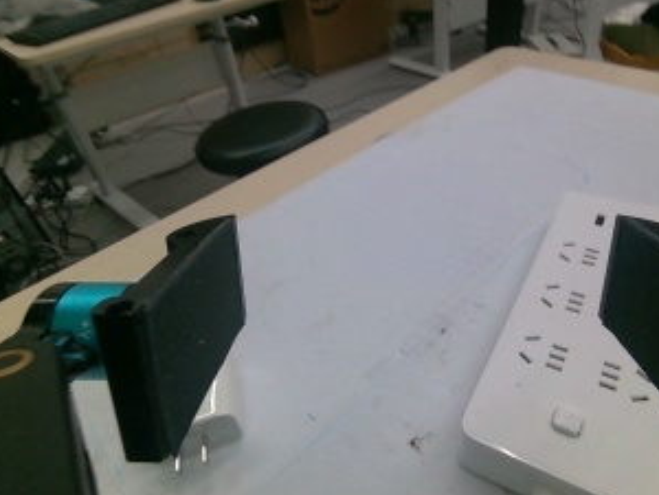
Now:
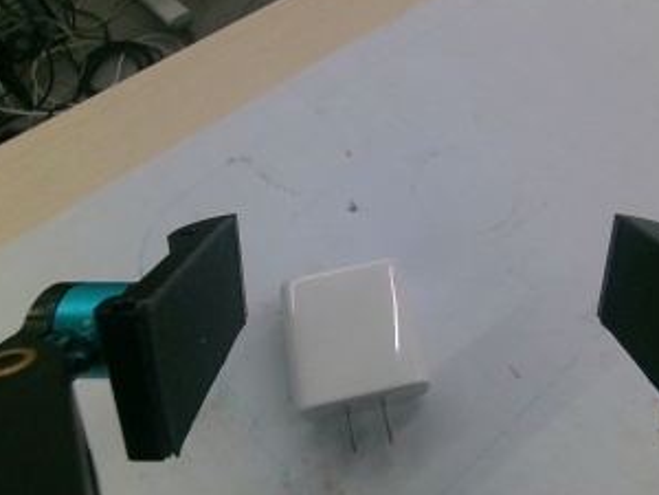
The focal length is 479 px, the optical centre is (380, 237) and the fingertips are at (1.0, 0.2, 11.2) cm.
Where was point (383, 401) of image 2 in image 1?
[205, 439]
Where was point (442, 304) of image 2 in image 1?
[268, 378]
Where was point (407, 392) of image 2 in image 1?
[223, 431]
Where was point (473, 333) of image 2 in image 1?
[286, 394]
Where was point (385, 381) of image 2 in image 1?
[200, 415]
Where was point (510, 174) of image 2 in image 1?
[329, 291]
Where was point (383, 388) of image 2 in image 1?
[198, 420]
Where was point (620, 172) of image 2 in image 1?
[405, 281]
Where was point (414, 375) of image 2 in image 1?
[221, 409]
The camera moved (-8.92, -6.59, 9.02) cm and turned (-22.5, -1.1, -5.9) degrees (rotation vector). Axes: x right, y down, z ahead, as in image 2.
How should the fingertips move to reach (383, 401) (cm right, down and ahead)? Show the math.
In image 1: (205, 439)
Lens distortion: small
Without the rotation = (205, 439) rotated by (22.5, 1.1, 5.9) degrees = (219, 223)
Shift in y = 223 - 401 = -178 px
Pixels from centre = 223 - 237 = -14 px
Depth = (focal length * move down - pixels from centre * move ahead) / shift = (479 * (-6.59) - (-14) * 9.02) / (-178) = (-3156.61 - (-126.28)) / (-178) = -3030.33 / (-178) = 17.0 cm
Right of the camera = (x - centre x) * depth / focal length = (383 - 380) * 17.0 / 479 = 0.1 cm
Down from the camera = (y - centre y) * depth / focal length = (401 - 237) * 17.0 / 479 = 5.8 cm
Offset = (right, down, depth) - fingertips = (0.1, 5.8, 17.0) - (1.0, 0.2, 11.2) = (-0.9, 5.6, 5.8) cm
Is that point where the fingertips would close? no
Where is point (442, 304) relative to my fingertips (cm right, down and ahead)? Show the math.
In image 1: (268, 378)
Lens distortion: small
Without the rotation = (268, 378) rotated by (22.5, 1.1, 5.9) degrees = (277, 175)
Shift in x = 277 - 442 = -165 px
Pixels from centre = 277 - 380 = -103 px
Depth = (focal length * move right - pixels from centre * move ahead) / shift = (479 * (-8.92) - (-103) * 9.02) / (-165) = (-4272.68 - (-929.06)) / (-165) = -3343.62 / (-165) = 20.3 cm
Right of the camera = (x - centre x) * depth / focal length = (442 - 380) * 20.3 / 479 = 2.6 cm
Down from the camera = (y - centre y) * depth / focal length = (304 - 237) * 20.3 / 479 = 2.8 cm
Offset = (right, down, depth) - fingertips = (2.6, 2.8, 20.3) - (1.0, 0.2, 11.2) = (1.6, 2.6, 9.1) cm
Is that point where the fingertips would close? no
